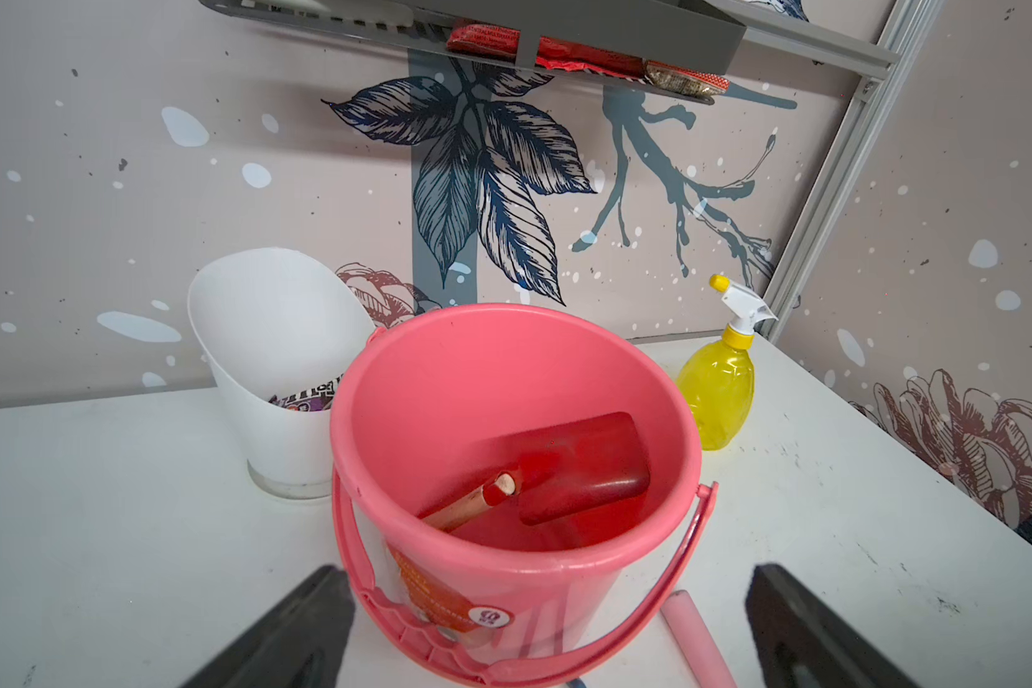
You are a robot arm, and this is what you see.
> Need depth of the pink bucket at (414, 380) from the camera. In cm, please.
29.8
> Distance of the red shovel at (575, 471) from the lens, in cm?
28.6
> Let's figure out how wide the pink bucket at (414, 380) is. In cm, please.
22.0
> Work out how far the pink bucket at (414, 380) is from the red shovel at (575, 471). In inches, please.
5.0
